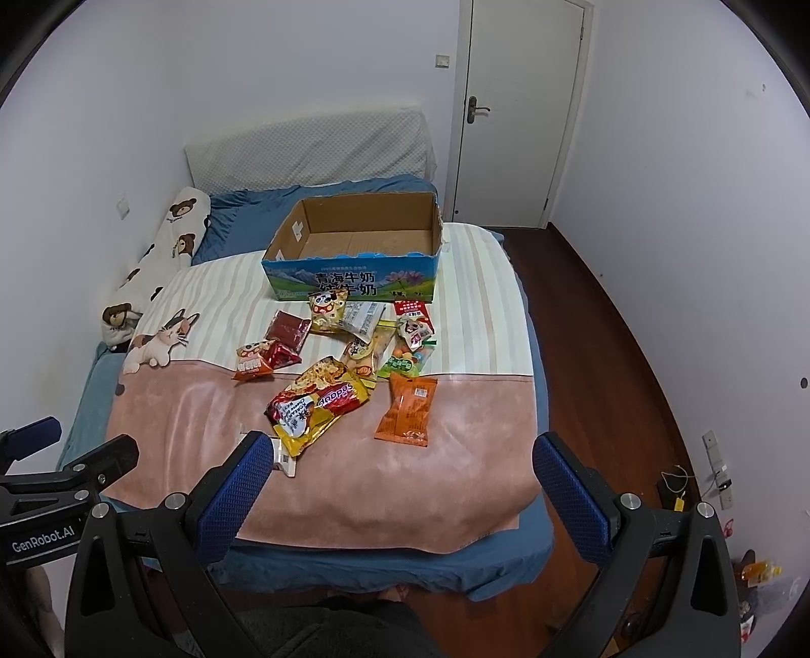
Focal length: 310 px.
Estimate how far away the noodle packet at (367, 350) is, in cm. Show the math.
Real size ≈ 6.9 cm
Endpoints: (348, 344), (382, 356)
Size in the image = √((382 - 348)² + (356 - 344)²) = 36 px
Distance from the camera = focal length × real size / size in the image = 310 × 6.9 / 36 = 59.4 cm
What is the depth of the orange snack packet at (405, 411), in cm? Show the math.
Real size ≈ 10.7 cm
Endpoints: (400, 442), (411, 378)
Size in the image = √((411 - 400)² + (442 - 378)²) = 65 px
Distance from the camera = focal length × real size / size in the image = 310 × 10.7 / 65 = 51.0 cm
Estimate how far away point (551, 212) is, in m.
2.197
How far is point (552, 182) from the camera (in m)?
1.975
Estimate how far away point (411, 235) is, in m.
0.756
